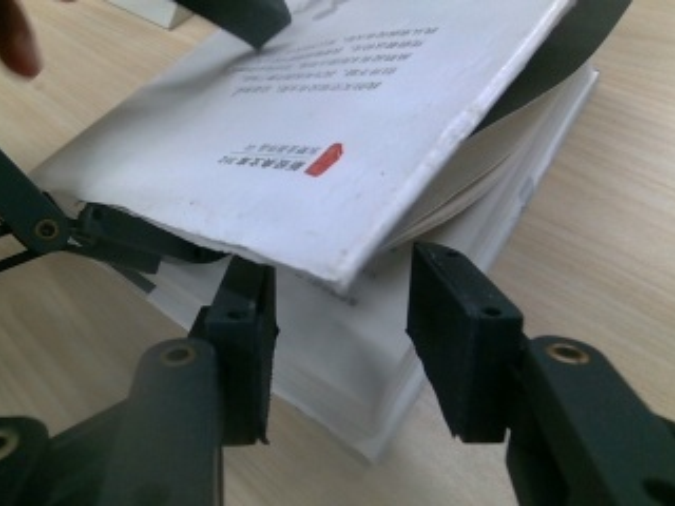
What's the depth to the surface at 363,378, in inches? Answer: It's 6.0 inches away.
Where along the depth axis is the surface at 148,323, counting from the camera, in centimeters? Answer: It's 16.3 centimeters away.
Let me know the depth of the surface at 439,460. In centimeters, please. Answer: Close to 14.0 centimeters.
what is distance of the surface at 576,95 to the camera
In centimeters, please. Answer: Looks like 22.6 centimeters.
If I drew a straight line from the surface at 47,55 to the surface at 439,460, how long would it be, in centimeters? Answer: Just about 29.0 centimeters.
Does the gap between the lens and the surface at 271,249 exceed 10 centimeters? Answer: No
